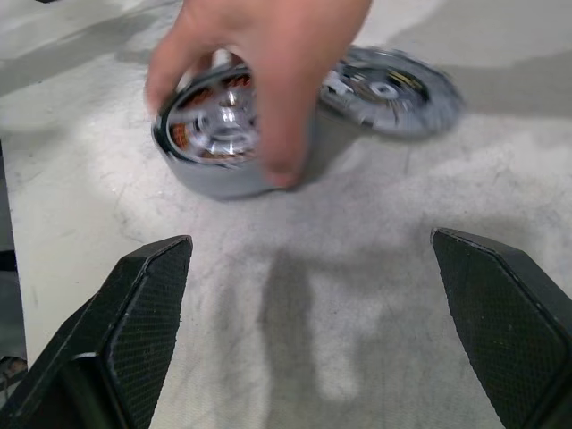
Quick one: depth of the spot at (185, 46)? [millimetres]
174 millimetres.

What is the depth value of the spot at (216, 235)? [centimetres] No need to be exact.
19 centimetres.

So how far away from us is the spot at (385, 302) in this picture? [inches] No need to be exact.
6 inches.

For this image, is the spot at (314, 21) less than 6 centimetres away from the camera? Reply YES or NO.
NO.

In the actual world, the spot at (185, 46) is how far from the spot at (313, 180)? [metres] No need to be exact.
0.10 metres.

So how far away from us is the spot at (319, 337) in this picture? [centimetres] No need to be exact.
15 centimetres.

